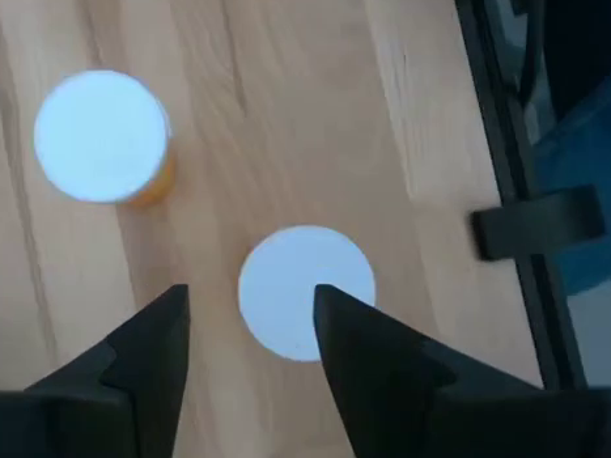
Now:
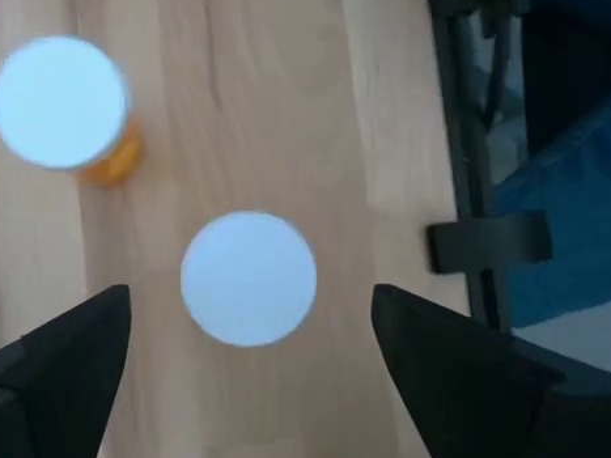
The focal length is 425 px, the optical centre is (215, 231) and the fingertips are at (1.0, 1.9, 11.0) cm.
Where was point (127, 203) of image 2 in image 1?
[166, 221]
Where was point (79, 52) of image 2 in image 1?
[117, 86]
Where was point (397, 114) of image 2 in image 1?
[428, 102]
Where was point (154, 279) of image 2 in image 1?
[200, 293]
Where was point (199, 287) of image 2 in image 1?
[256, 303]
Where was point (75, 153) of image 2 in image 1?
[119, 185]
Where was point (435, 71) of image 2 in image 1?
[463, 54]
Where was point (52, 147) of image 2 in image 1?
[98, 181]
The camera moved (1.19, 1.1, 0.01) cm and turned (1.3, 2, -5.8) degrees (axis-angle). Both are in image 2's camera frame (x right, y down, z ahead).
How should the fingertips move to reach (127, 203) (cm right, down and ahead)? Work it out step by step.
In image 1: (166, 221)
Lens distortion: small
With the camera's turn undone = (166, 221) rotated by (-1.3, -2, 5.8) degrees = (152, 225)
Disparity in x = 152 - 127 = 25 px
Pixels from centre = 152 - 215 = -63 px
Depth = (focal length * move right - pixels from centre * move ahead) / disparity = (425 * 1.19 - (-63) * 0.01) / 25 = (505.75 - (-0.63)) / 25 = 506.38 / 25 = 20.3 cm
Right of the camera = (x - centre x) * depth / focal length = (127 - 215) * 20.3 / 425 = -4.2 cm
Down from the camera = (y - centre y) * depth / focal length = (203 - 231) * 20.3 / 425 = -1.3 cm
Offset = (right, down, depth) - fingertips = (-4.2, -1.3, 20.3) - (1.0, 1.9, 11.0) = (-5.2, -3.2, 9.3) cm
Would closing now pinch that exact spot? no
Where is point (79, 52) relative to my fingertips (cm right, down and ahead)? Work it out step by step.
In image 1: (117, 86)
Lens distortion: small
With the camera's turn undone = (117, 86) rotated by (-1.3, -2, 5.8) degrees = (117, 86)
Disparity in x = 117 - 79 = 38 px
Pixels from centre = 117 - 215 = -98 px
Depth = (focal length * move right - pixels from centre * move ahead) / disparity = (425 * 1.19 - (-98) * 0.01) / 38 = (505.75 - (-0.98)) / 38 = 506.73 / 38 = 13.3 cm
Right of the camera = (x - centre x) * depth / focal length = (79 - 215) * 13.3 / 425 = -4.3 cm
Down from the camera = (y - centre y) * depth / focal length = (52 - 231) * 13.3 / 425 = -5.6 cm
Offset = (right, down, depth) - fingertips = (-4.3, -5.6, 13.3) - (1.0, 1.9, 11.0) = (-5.3, -7.5, 2.3) cm
Would closing now pinch that exact spot? no
